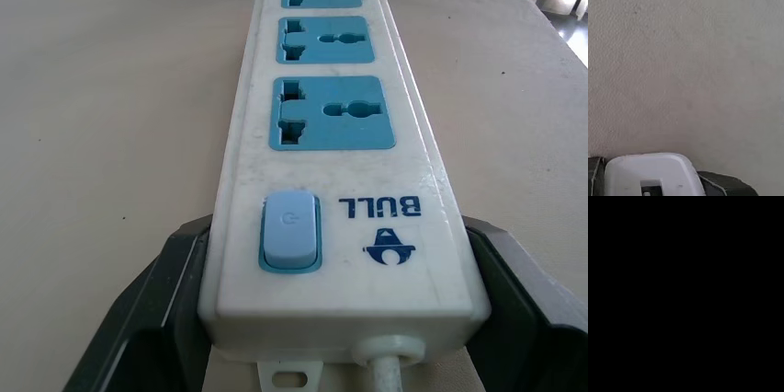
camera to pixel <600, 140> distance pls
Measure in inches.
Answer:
3.8 inches
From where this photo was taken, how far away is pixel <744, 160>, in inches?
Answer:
4.4 inches
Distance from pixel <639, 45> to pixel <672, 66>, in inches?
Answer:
0.4 inches
